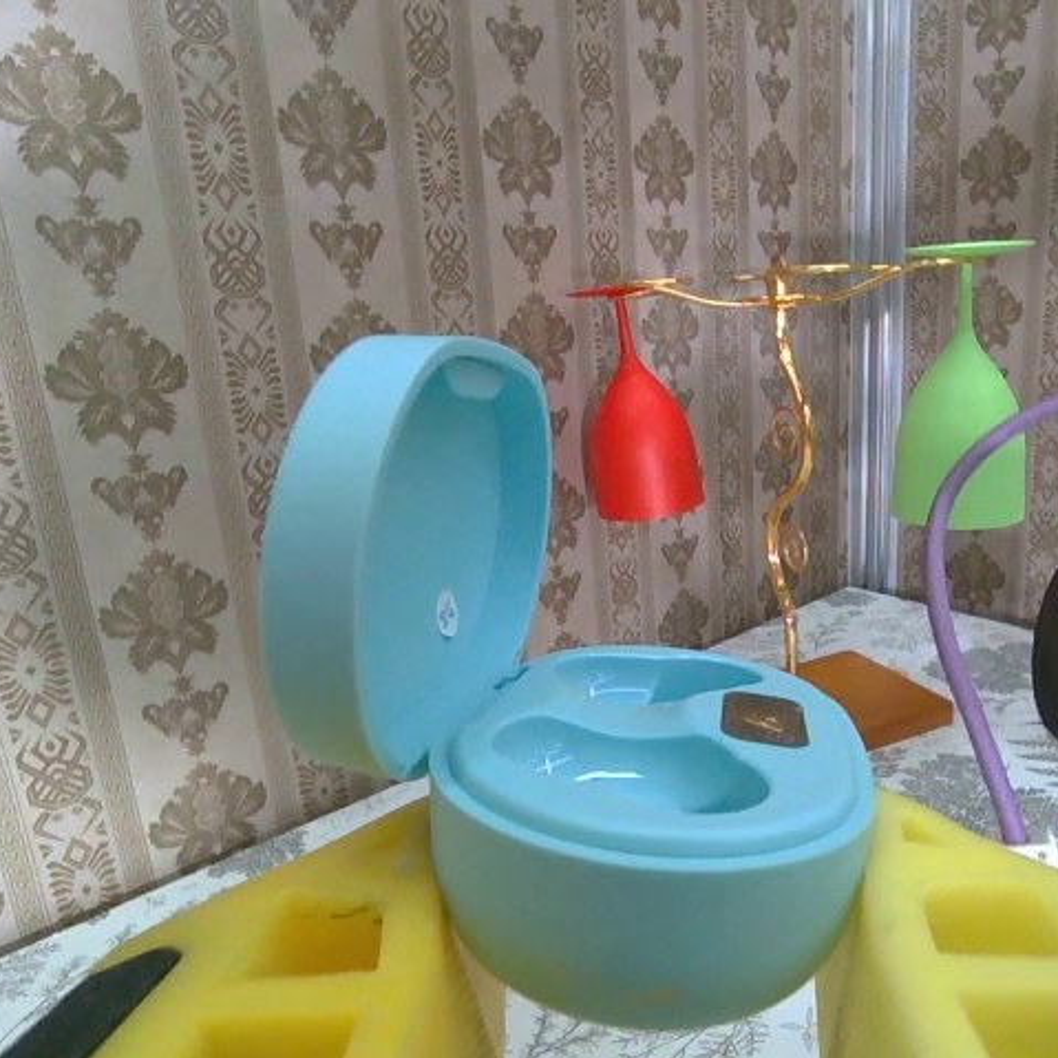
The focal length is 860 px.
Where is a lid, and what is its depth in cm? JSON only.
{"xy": [407, 513], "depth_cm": 8.8}
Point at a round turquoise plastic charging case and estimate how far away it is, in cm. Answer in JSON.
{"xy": [652, 811], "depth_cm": 6.7}
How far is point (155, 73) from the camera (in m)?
0.458
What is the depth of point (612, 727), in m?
0.086
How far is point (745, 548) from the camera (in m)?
0.857
